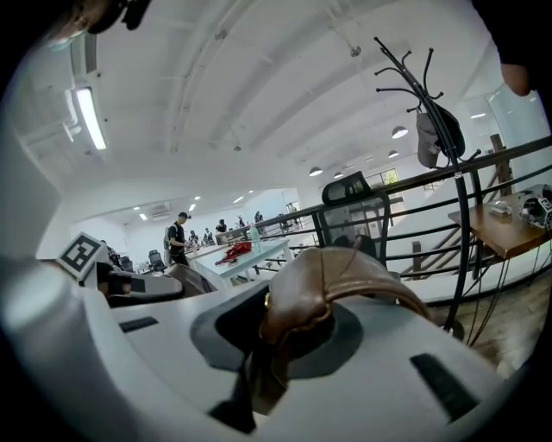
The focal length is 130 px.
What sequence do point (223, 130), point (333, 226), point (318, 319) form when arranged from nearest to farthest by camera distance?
1. point (318, 319)
2. point (333, 226)
3. point (223, 130)

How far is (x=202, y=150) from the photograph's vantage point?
326.5cm

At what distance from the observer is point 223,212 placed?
222.21 inches

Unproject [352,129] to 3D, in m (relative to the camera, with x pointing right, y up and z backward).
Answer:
(2.384, 2.834, -3.323)

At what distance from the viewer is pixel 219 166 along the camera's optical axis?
12.138 feet

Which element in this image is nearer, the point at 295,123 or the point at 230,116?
the point at 230,116

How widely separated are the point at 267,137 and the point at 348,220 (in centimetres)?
387.8

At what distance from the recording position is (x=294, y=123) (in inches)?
127.28

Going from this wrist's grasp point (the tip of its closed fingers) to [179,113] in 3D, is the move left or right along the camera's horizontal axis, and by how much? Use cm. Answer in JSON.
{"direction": "left", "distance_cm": 199.0}

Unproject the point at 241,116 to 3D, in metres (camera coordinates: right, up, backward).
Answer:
(-0.883, 2.457, -2.630)

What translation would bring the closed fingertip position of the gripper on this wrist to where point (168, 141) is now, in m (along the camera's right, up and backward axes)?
(-2.686, 1.957, -2.266)

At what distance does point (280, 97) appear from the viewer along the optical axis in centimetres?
233.5

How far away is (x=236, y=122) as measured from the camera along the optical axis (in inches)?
108.36

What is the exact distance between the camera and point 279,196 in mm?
5957

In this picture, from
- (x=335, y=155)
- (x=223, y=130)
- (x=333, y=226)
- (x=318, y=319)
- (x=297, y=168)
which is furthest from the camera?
(x=297, y=168)

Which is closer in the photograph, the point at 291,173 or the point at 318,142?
the point at 318,142

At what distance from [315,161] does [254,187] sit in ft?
9.11

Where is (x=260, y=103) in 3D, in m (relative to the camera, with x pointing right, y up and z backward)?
(-0.398, 2.631, -2.390)

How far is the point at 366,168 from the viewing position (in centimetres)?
507.2

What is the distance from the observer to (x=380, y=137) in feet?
11.36

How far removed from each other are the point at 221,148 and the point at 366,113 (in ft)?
14.54

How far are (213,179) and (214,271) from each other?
3509 mm

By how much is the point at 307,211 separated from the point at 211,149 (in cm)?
377.7

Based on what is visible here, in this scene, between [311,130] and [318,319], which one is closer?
[318,319]

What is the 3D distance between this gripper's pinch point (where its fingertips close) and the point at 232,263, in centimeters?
100.3

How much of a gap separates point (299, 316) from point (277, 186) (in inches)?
205.21

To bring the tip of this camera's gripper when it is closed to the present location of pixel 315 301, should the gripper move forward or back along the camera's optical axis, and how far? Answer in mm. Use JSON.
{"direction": "back", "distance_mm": 34}
